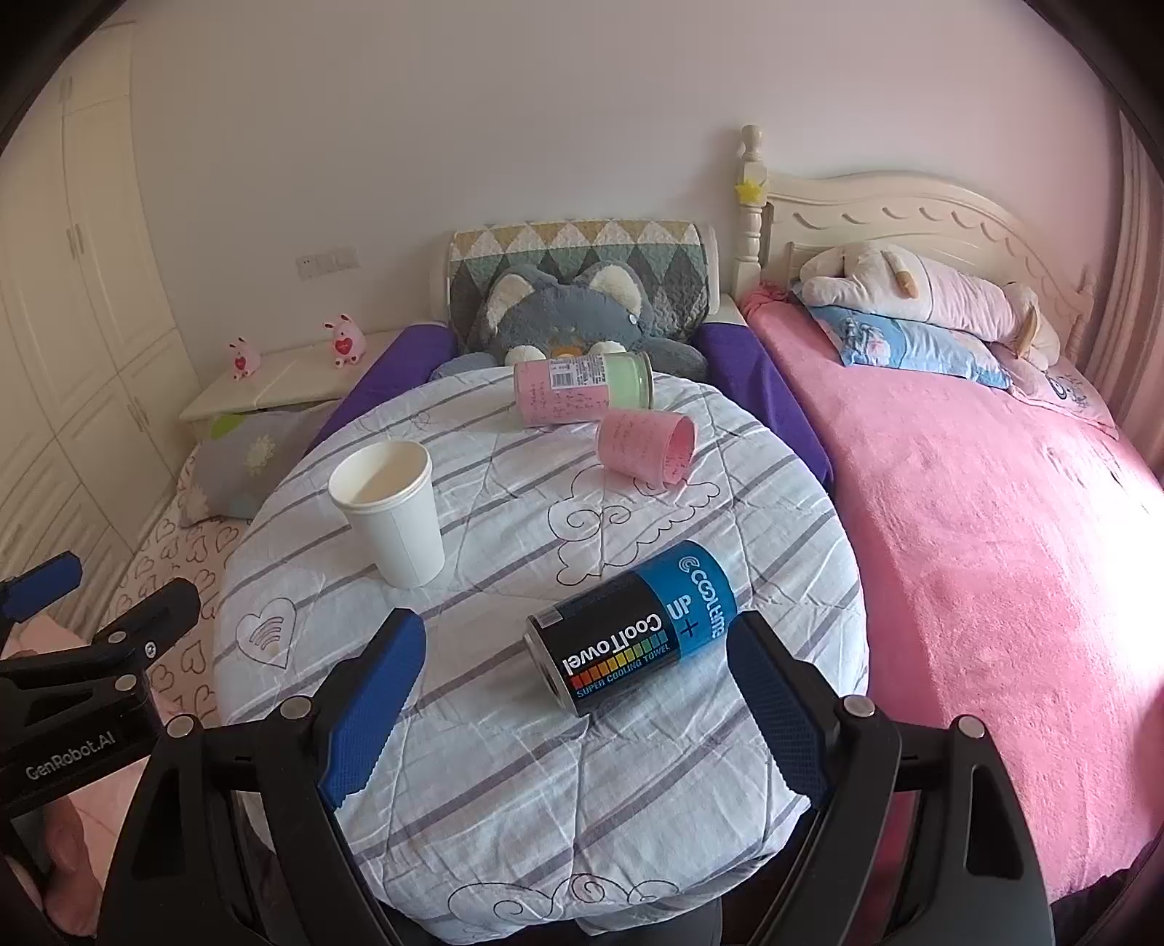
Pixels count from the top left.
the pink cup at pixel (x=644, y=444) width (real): 5.7cm.
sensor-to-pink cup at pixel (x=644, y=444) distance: 35.7cm.
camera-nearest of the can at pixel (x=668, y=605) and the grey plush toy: The can.
